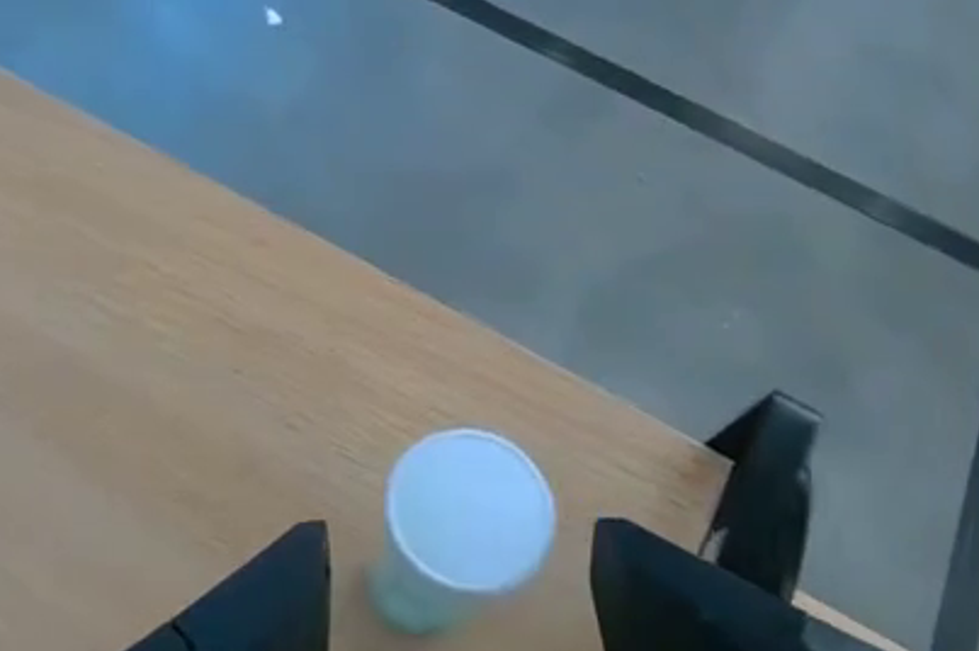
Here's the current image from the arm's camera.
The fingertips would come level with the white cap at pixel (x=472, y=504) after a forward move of 1.4 cm.
